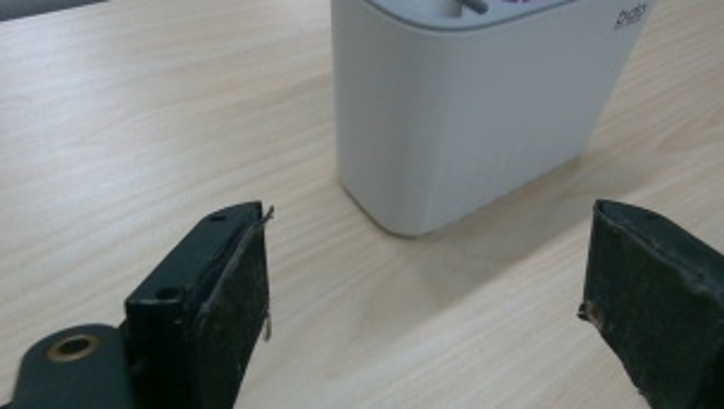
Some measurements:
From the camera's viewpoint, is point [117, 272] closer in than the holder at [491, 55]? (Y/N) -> N
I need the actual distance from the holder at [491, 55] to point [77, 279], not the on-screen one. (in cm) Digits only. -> 19.2
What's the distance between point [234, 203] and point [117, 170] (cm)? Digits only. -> 6.7
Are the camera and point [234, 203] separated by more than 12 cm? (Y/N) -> Y
